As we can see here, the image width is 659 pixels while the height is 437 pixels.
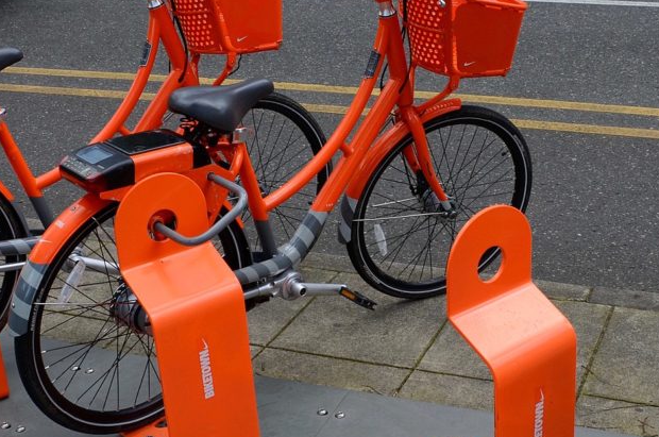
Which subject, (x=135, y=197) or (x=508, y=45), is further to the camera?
(x=508, y=45)

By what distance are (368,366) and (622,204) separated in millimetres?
1885

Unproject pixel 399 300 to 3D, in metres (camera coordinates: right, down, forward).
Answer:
(0.29, 0.33, 4.58)

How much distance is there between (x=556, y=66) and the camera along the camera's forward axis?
23.9 feet

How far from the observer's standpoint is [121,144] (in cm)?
354

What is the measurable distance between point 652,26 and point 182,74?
4573 mm

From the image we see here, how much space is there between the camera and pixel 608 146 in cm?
600

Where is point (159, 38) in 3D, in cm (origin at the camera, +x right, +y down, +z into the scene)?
(-67, -71, 445)

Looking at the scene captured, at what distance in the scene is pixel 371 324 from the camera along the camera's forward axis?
438cm

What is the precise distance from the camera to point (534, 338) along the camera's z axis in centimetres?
298

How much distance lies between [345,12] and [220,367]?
566cm

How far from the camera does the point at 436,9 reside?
384 cm

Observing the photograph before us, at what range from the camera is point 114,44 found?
8411mm

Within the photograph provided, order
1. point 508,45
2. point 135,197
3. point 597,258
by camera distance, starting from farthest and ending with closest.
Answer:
point 597,258 → point 508,45 → point 135,197

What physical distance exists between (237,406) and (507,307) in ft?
3.16

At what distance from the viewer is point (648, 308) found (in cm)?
430

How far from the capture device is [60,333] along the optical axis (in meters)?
4.42

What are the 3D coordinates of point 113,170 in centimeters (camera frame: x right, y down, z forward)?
(-64, -14, 338)

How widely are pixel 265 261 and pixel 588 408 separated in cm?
123

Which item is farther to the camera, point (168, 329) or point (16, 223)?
point (16, 223)

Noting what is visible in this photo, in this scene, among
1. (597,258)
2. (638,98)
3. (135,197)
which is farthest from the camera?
(638,98)

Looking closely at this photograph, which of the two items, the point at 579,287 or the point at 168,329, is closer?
the point at 168,329

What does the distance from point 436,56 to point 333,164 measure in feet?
2.51
